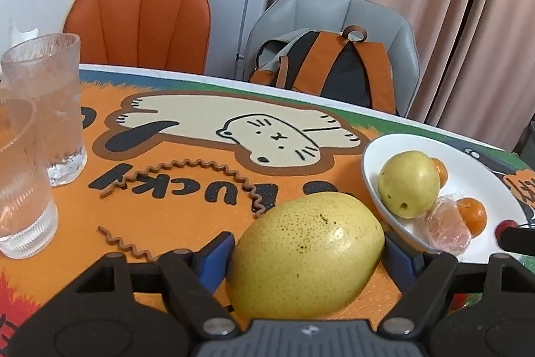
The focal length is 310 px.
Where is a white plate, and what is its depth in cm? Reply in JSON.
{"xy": [469, 169], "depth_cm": 35.6}
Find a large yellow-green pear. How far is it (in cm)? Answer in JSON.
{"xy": [306, 256], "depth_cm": 11.2}
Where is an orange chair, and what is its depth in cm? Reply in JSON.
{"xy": [141, 18], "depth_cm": 78.8}
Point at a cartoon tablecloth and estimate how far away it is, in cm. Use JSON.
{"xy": [168, 202], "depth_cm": 24.4}
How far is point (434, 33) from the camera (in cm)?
137.8
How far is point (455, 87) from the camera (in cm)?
155.0
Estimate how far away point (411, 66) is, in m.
0.764
